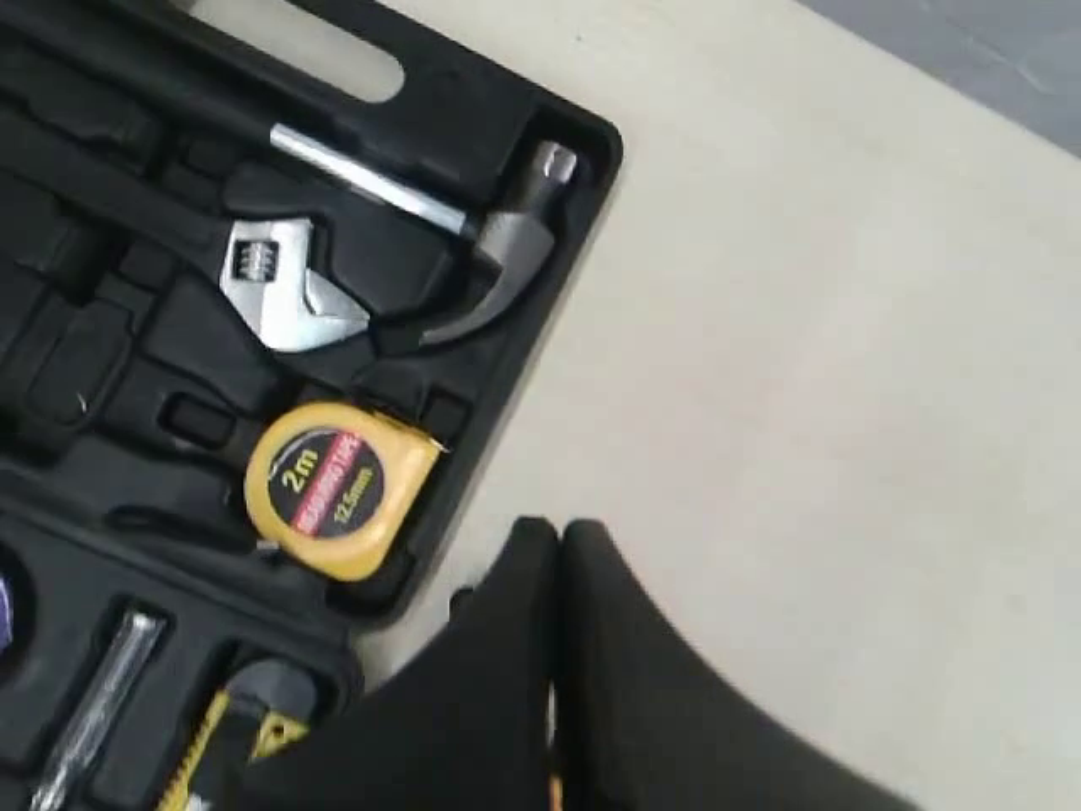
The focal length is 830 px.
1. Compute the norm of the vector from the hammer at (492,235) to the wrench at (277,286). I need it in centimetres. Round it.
8 cm
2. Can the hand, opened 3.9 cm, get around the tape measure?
No
